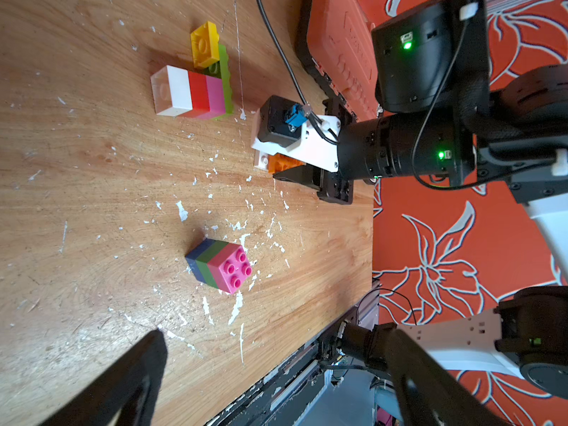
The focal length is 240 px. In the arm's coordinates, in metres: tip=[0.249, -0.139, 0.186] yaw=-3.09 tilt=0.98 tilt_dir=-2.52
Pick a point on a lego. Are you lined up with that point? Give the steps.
Lego: pixel (203, 37)
Where the gripper would land if lowered straight down: (117, 270)
Error right in the image: about 0.070 m
Error up in the image: about 0.210 m
Image right, in the arm's axes = (cos(yaw), sin(yaw)) = (cos(-3.09), sin(-3.09)) = (-0.999, -0.052)
Image up, in the arm's axes = (-sin(yaw), cos(yaw)) = (0.052, -0.999)
Move = error right * image right + error up * image up = 0.070 * (-0.999, -0.052) + 0.210 * (0.052, -0.999) = (-0.059, -0.213) m
Target = tip + move = (0.249, -0.139) + (-0.059, -0.213) = (0.190, -0.352) m
Distance to move = sqrt((-0.059)^2 + (-0.213)^2) = 0.221 m
Lined up (within 0.02 m)? 0.221 >= 0.02, so no
